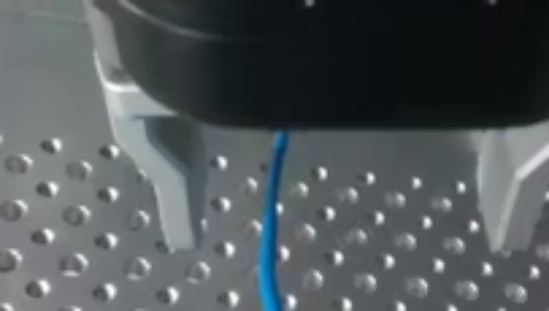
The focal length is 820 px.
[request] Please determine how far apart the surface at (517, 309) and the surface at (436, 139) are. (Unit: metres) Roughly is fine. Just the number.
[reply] 0.08
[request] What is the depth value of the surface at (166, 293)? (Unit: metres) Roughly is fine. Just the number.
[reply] 0.27
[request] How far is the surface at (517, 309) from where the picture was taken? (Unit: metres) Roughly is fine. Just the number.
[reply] 0.30
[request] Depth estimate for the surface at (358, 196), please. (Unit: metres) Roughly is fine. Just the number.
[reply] 0.31
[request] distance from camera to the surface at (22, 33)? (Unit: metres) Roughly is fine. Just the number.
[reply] 0.33
